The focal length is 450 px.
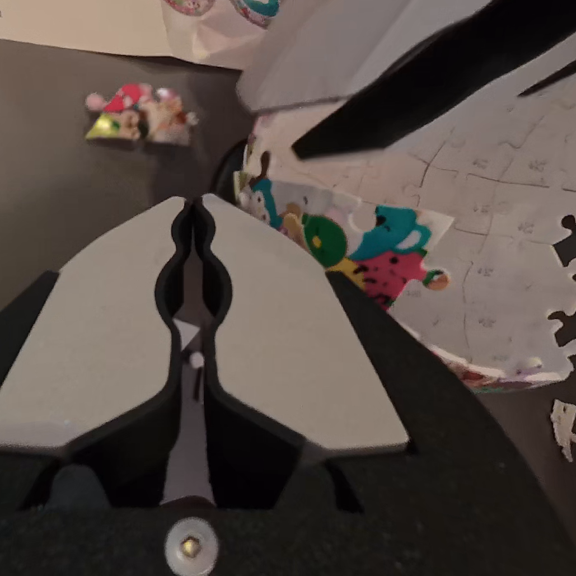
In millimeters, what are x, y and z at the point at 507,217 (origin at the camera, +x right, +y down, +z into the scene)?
(84, -31, 200)

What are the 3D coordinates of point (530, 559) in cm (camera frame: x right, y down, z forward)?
(2.6, 3.0, 6.3)

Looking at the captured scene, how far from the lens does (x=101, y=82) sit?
0.485ft

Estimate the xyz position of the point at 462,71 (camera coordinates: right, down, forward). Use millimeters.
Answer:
(37, -49, 104)

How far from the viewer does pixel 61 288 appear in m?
0.08

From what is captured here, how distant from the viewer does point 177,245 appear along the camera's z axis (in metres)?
0.10

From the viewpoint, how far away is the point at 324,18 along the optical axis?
0.07m

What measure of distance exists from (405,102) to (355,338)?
59 millimetres

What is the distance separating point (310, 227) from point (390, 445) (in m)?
0.06

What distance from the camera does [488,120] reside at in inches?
7.62

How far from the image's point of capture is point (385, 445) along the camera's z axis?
70mm

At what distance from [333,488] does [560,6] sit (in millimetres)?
103

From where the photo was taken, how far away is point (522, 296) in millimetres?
187

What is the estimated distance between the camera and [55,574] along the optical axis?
4.7cm

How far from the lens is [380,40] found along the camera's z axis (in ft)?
0.25
